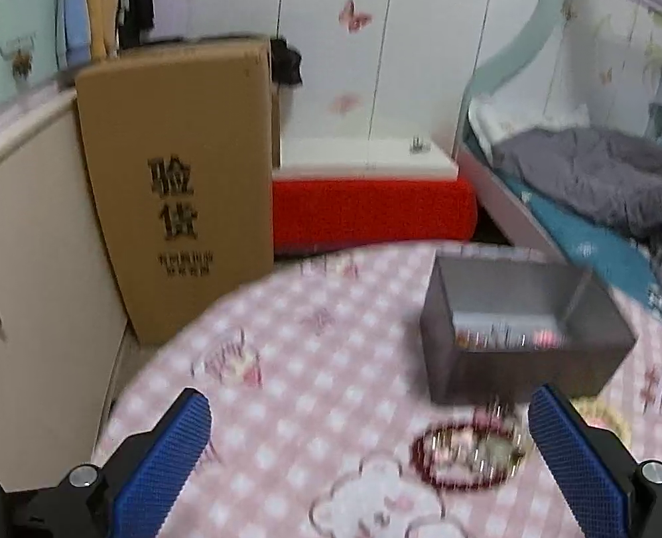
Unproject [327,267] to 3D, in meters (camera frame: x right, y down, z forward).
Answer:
(-0.003, -0.001, 0.380)

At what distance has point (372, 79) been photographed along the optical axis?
4.759 feet

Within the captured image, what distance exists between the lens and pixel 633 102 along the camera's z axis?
4.992ft

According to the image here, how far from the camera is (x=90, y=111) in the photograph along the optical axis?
0.739 metres

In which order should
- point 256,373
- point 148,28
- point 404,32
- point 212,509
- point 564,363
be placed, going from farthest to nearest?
point 404,32 > point 148,28 > point 256,373 > point 564,363 > point 212,509

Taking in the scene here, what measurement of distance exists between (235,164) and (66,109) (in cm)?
42.6

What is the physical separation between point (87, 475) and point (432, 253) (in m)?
0.379

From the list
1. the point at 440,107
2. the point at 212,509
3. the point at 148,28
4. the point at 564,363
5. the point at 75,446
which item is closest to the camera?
the point at 212,509

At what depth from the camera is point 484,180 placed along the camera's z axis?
1.412 metres

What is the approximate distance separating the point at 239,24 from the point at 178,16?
0.229 metres

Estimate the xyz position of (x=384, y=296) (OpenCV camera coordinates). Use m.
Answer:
(0.046, 0.023, 0.353)

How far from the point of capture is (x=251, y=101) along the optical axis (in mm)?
792

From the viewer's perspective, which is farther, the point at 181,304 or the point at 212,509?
the point at 181,304

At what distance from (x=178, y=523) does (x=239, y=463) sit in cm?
5.6

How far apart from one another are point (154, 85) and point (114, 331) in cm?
66.8

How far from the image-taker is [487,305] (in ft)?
1.064

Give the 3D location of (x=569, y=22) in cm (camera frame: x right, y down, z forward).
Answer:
(98.6, -106.8, 129.8)

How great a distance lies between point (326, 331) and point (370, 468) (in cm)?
11.9

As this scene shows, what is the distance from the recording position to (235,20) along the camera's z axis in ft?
4.091

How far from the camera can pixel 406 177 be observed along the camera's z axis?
4.502ft

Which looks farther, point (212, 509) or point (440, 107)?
point (440, 107)

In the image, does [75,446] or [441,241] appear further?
[441,241]

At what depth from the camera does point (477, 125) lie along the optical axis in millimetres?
1455
